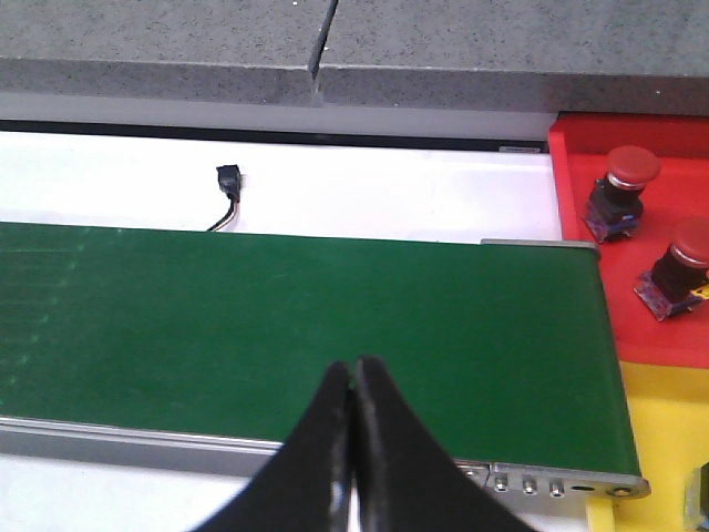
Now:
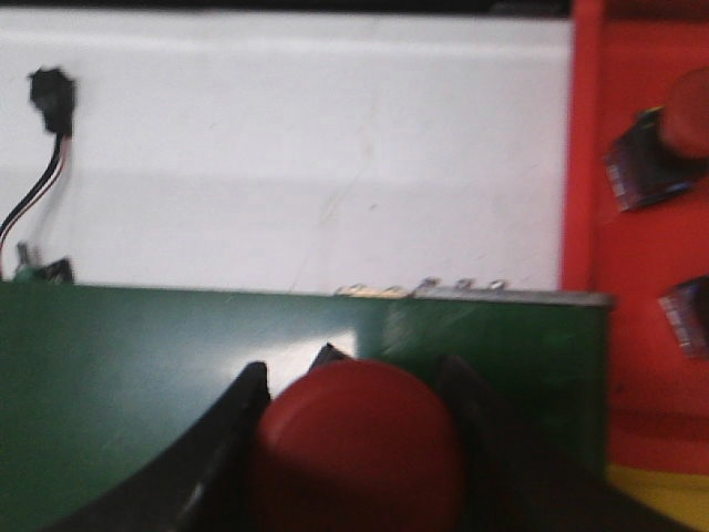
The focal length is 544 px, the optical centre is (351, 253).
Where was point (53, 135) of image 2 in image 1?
[229, 200]
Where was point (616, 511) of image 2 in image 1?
on the gripper
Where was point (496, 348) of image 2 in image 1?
[531, 270]
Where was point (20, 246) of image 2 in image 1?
hidden
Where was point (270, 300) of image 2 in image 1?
[393, 248]
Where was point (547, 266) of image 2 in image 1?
hidden
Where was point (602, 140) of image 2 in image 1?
[578, 208]
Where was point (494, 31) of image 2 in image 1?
[504, 158]
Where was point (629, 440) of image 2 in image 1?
[622, 347]
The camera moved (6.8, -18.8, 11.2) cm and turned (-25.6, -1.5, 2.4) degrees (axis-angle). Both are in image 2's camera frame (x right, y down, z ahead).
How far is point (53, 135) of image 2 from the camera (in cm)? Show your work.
Match in image 1: (229, 200)
Lens distortion: small
With the camera's turn undone = (229, 200) rotated by (25.6, 1.5, -2.4) degrees = (218, -68)
Parallax in y = -68 − 135 = -203 px
Pixels from centre = -68 − 253 = -321 px
Depth = (focal length × move down − pixels from centre × move ahead) / parallax = (544 × (-18.8) − (-321) × 11.2) / (-203) = (-10227.2 − (-3595.2)) / (-203) = -6632 / (-203) = 32.7 cm
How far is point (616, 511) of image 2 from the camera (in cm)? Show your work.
Match in image 1: it moves with the camera, so can't triangulate
Depth by eye ≈ 6.3 cm
